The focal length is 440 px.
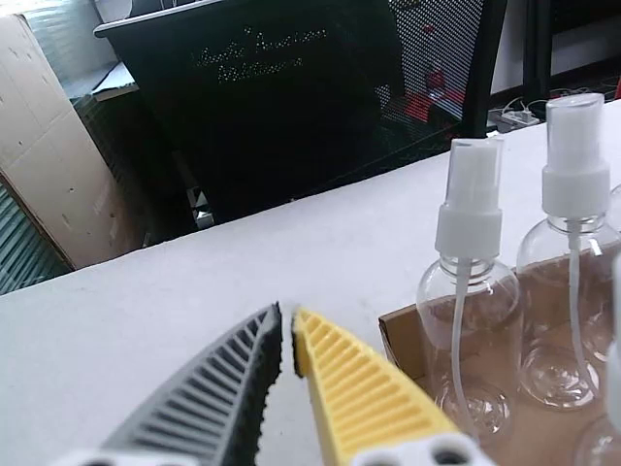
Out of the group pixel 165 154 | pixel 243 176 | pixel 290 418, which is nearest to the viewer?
pixel 290 418

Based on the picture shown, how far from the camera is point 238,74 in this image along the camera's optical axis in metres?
0.56

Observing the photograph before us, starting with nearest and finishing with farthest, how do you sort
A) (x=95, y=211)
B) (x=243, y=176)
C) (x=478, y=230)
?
(x=478, y=230) → (x=243, y=176) → (x=95, y=211)

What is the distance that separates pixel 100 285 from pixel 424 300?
0.36 meters

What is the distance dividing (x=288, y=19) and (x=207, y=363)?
501 mm

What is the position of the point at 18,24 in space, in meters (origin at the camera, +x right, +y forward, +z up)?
(-0.790, 1.173, 0.563)

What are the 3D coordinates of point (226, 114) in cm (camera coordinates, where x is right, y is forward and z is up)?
(-11.6, 59.4, 16.2)

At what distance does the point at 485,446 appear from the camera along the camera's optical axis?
21.7cm

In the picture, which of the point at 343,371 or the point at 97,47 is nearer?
the point at 343,371

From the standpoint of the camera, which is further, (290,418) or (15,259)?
(15,259)

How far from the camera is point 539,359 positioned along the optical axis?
0.24 m

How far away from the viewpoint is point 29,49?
118.8 centimetres

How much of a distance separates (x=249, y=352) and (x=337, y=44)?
0.52 meters

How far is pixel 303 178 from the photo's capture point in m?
0.69

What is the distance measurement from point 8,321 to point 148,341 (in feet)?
0.60

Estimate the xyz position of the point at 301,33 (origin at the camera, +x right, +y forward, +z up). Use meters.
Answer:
(-0.013, 0.534, 0.244)

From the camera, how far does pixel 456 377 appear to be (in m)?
0.20

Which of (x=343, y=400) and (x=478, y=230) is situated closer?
(x=343, y=400)

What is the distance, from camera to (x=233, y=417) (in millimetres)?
91

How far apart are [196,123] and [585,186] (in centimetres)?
52.3

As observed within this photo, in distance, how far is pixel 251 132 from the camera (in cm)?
62.2

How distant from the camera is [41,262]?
1.01m

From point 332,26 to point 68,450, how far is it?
502mm
